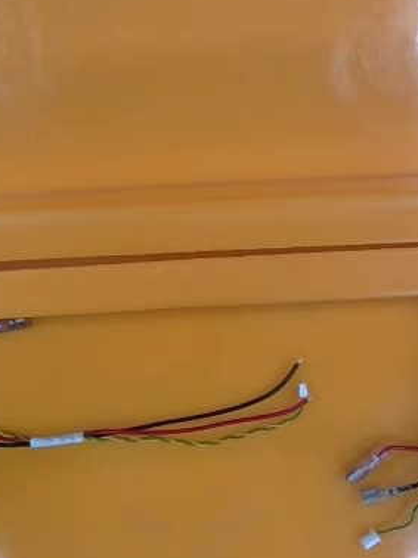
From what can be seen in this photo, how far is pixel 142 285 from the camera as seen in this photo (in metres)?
0.180

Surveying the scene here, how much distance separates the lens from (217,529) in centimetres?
26.2

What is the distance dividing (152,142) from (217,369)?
98 mm

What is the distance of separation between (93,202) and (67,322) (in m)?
0.064

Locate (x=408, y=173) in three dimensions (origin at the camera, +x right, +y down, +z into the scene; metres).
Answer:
(0.078, -0.041, 0.242)

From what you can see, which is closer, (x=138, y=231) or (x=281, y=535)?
(x=138, y=231)

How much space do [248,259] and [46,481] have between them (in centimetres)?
15.0

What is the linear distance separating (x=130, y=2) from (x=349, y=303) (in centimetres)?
14.6

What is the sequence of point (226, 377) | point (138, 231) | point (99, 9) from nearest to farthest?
point (138, 231) → point (99, 9) → point (226, 377)

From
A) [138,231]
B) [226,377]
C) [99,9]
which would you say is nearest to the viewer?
[138,231]

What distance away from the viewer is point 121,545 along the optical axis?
261mm

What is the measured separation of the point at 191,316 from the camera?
24.7cm

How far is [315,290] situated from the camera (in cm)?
18.3

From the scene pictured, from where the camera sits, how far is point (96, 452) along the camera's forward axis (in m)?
0.253

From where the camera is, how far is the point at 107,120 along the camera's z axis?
233mm

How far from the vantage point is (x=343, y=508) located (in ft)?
0.864

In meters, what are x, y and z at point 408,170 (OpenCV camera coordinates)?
(0.078, -0.042, 0.242)

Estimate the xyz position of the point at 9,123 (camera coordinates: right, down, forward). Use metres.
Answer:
(-0.079, -0.062, 0.231)

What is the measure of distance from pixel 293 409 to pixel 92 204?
0.127m

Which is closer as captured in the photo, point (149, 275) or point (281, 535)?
point (149, 275)

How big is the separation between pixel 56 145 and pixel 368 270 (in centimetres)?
13.0

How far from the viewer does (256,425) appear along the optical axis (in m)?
0.255
